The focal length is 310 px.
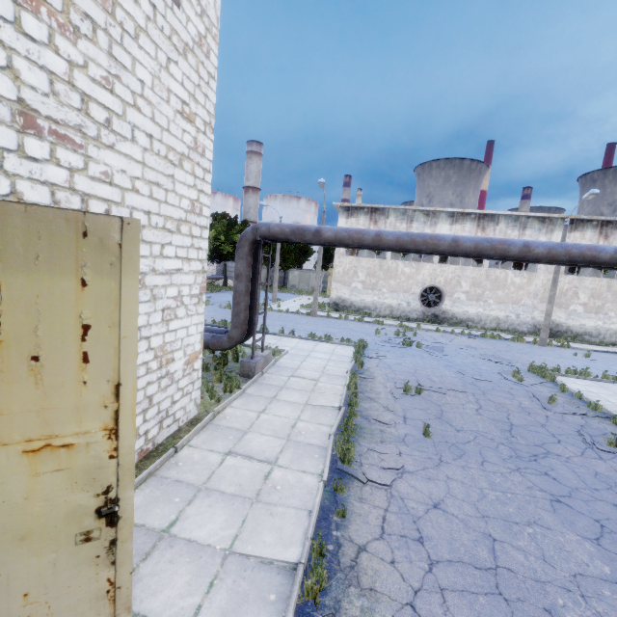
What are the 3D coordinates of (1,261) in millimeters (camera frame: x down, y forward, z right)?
(-324, 2137, -2127)

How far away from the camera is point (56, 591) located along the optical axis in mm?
2629

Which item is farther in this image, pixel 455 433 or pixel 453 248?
pixel 453 248

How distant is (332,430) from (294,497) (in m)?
2.30

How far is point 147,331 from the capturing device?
19.1ft

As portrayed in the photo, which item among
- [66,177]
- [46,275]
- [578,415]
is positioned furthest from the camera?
[578,415]

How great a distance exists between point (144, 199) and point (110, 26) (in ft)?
7.54

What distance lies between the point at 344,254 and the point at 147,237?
24.4m

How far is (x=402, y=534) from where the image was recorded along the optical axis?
16.0 feet

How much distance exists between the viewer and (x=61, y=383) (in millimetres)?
2410

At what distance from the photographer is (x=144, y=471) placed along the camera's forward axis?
18.0 feet

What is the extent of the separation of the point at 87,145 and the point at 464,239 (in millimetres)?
8917

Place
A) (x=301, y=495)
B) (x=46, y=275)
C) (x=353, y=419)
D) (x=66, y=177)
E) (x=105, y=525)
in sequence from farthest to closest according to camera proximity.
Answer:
1. (x=353, y=419)
2. (x=301, y=495)
3. (x=66, y=177)
4. (x=105, y=525)
5. (x=46, y=275)

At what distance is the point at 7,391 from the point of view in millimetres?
2264

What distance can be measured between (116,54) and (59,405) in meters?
4.96

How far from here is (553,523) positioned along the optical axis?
5387 mm

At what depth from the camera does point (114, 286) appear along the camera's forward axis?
8.11 feet

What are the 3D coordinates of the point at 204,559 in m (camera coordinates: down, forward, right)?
(3.38, 4.16, -1.40)

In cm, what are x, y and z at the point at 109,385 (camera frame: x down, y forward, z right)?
(64, 257, -166)

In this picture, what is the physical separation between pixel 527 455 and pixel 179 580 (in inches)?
309

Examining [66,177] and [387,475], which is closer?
[66,177]

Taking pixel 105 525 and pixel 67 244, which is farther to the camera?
pixel 105 525

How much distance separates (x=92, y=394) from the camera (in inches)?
99.2
